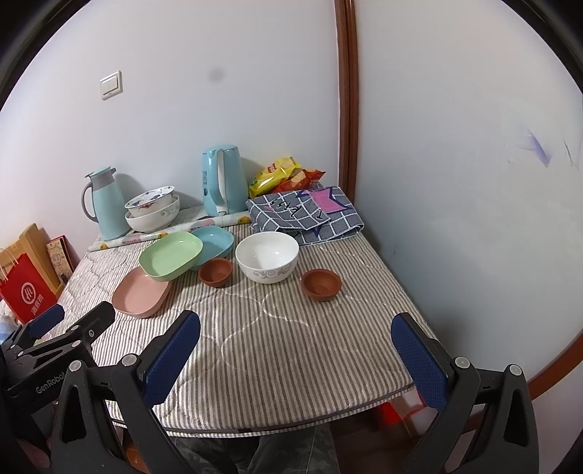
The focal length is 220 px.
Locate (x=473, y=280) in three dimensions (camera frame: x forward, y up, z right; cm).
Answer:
(33.3, -6.1, 34.6)

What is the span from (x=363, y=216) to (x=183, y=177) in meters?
0.653

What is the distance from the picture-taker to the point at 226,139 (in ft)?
2.126

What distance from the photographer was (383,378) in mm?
268

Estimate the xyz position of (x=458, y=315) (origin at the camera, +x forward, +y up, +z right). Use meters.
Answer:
(0.375, -0.145, 0.351)

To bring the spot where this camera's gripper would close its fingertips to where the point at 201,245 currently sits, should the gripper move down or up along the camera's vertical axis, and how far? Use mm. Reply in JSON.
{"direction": "up", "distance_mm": 42}

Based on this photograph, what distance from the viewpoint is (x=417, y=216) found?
1.604 feet

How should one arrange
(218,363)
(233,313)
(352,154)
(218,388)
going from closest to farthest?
1. (218,388)
2. (218,363)
3. (233,313)
4. (352,154)

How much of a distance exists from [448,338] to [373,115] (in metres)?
0.641

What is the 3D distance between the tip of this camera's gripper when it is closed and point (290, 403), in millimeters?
209

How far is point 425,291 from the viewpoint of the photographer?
0.493m

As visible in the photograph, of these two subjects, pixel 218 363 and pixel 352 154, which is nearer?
pixel 218 363

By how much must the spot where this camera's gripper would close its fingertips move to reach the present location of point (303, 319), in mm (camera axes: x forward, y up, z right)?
(233, -82, 11)

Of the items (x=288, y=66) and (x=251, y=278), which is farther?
(x=288, y=66)

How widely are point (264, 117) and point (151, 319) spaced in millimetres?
657

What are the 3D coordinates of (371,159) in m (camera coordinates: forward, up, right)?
(0.646, 0.285, 0.239)

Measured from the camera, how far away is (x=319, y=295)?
0.371 metres

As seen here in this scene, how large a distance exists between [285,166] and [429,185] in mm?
414

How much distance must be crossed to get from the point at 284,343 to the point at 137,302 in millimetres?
321

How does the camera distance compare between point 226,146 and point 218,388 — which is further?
point 226,146

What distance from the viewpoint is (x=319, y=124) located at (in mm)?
690

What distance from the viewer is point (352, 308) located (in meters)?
0.376

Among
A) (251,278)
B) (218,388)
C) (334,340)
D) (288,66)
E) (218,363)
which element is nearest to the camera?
(218,388)

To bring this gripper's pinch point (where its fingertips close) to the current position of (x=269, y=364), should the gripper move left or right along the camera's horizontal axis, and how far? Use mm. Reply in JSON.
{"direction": "left", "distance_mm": 40}

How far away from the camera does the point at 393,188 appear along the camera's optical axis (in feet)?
1.871

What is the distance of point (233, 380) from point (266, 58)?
32.78 inches

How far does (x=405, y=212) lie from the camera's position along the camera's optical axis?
0.538 m
